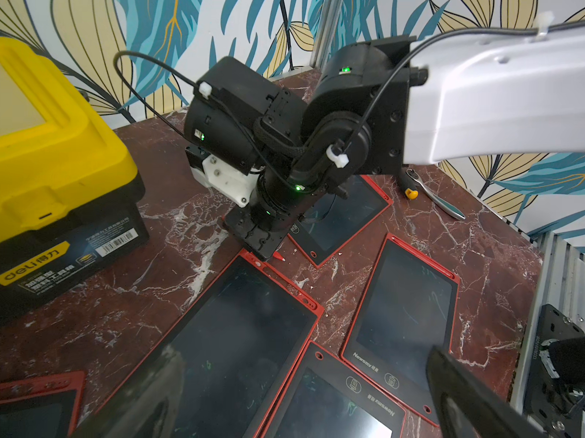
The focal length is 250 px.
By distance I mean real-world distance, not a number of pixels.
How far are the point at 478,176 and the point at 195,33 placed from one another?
0.70 metres

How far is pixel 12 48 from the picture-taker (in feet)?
0.73

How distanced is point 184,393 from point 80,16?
47.2cm

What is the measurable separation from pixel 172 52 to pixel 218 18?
0.363ft

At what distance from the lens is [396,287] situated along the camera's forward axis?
1.263 ft

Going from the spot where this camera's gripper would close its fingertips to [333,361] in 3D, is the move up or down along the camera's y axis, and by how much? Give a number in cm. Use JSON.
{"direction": "down", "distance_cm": 12.1}

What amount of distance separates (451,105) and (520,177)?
0.60 meters

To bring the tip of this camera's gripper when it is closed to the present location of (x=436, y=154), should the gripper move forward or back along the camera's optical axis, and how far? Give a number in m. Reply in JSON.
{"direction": "forward", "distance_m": 0.049}

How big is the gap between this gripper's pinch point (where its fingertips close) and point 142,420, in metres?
0.05

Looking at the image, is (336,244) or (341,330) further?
(336,244)

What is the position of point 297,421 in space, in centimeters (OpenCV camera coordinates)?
(0.7, 21.2, 27.5)

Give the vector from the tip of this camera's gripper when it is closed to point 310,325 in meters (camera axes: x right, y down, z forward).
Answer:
(0.020, 0.084, 0.235)

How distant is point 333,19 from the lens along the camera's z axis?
648 millimetres

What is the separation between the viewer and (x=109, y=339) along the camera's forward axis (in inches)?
11.16

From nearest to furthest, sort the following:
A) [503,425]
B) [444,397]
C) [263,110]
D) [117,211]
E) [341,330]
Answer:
[503,425], [444,397], [263,110], [117,211], [341,330]

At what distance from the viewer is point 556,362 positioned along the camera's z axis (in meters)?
0.35

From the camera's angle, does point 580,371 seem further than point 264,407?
Yes

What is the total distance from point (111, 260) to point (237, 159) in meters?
0.23

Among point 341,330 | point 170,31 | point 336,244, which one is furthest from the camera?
point 170,31

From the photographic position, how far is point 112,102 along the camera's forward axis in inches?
17.12

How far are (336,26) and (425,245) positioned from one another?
0.59m

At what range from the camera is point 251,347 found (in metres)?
0.30

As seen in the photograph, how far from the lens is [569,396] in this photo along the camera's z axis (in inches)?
13.24

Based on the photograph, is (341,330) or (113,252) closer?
(113,252)

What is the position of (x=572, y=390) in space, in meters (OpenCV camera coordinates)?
(0.403, 0.231, 0.333)

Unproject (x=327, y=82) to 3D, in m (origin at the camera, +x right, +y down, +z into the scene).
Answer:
(0.022, -0.078, 0.148)

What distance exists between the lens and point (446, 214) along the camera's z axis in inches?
19.81
